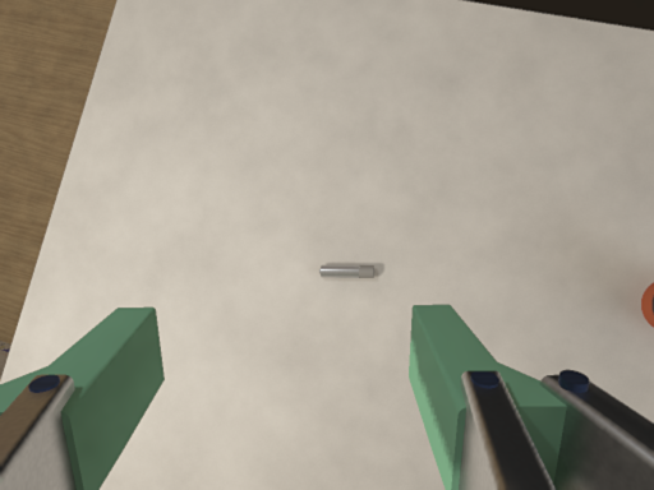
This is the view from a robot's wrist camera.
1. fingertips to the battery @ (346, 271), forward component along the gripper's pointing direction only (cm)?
24.4 cm along the approach axis.
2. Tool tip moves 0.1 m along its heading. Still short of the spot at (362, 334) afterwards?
yes
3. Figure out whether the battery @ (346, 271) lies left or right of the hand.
Should be right.
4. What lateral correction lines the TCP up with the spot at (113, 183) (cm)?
18.4 cm to the left or so.
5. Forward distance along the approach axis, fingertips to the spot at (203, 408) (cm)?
Estimated 22.7 cm.
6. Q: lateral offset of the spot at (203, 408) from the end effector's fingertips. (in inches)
Roughly 3.6 in to the left.
